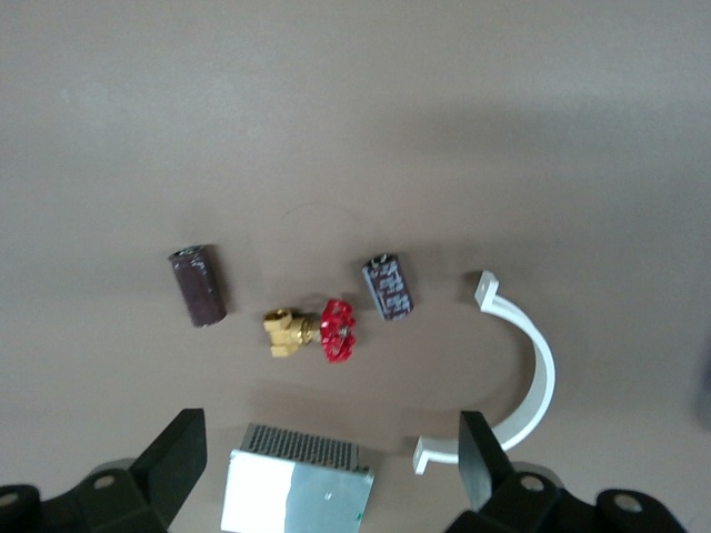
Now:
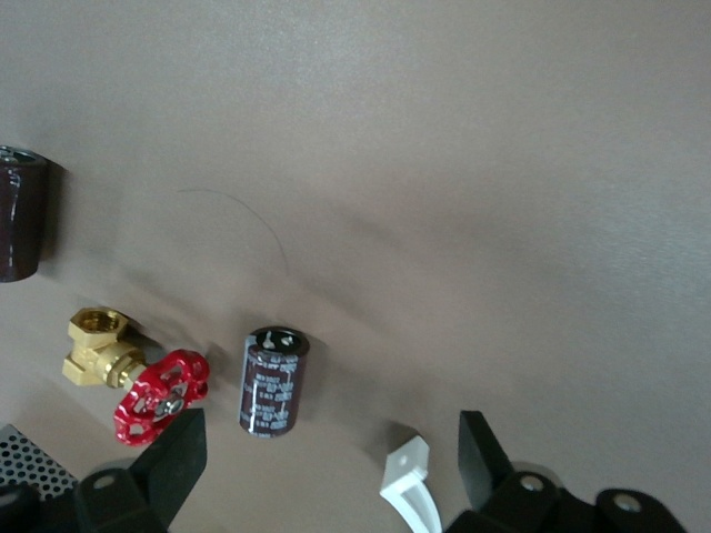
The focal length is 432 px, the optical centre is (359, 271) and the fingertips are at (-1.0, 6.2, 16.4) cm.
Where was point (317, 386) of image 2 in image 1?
[413, 277]
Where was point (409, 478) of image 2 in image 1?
[490, 289]
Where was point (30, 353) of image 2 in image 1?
[243, 367]
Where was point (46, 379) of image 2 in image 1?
[259, 379]
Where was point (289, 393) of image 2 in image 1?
[402, 283]
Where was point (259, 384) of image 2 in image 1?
[384, 286]
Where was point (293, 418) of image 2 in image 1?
[411, 298]
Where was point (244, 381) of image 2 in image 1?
[375, 292]
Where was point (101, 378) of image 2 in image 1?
[298, 343]
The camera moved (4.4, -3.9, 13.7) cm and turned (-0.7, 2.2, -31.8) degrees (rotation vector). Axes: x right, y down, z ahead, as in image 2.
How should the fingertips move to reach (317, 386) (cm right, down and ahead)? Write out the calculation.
Match in image 1: (413, 277)
Lens distortion: small
Corrected for the turn = (413, 277) rotated by (0.7, -2.2, 31.8) degrees = (387, 295)
Parallax in y = 295 - 386 = -91 px
Pixels from centre = 295 - 271 = 24 px
Depth = (focal length * move down - pixels from centre * move ahead) / parallax = (432 * (-3.9) - 24 * 13.7) / (-91) = (-1684.8 - 328.8) / (-91) = -2013.6 / (-91) = 22.1 cm
Right of the camera = (x - centre x) * depth / focal length = (317 - 359) * 22.1 / 432 = -2.1 cm
Down from the camera = (y - centre y) * depth / focal length = (386 - 271) * 22.1 / 432 = 5.9 cm
From the fingertips = (right, down, depth) - fingertips = (-2.1, 5.9, 22.1) - (-1.0, 6.2, 16.4) = (-1.1, -0.3, 5.7) cm
Between the fingers? no
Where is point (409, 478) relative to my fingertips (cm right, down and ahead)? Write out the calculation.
Match in image 1: (490, 289)
Lens distortion: small
Corrected for the turn = (490, 289) rotated by (0.7, -2.2, 31.8) degrees = (445, 345)
Parallax in y = 345 - 478 = -133 px
Pixels from centre = 345 - 271 = 74 px
Depth = (focal length * move down - pixels from centre * move ahead) / parallax = (432 * (-3.9) - 74 * 13.7) / (-133) = (-1684.8 - 1013.8) / (-133) = -2698.6 / (-133) = 20.3 cm
Right of the camera = (x - centre x) * depth / focal length = (409 - 359) * 20.3 / 432 = 2.3 cm
Down from the camera = (y - centre y) * depth / focal length = (478 - 271) * 20.3 / 432 = 9.7 cm
From the fingertips = (right, down, depth) - fingertips = (2.3, 9.7, 20.3) - (-1.0, 6.2, 16.4) = (3.3, 3.5, 3.9) cm
Between the fingers? no
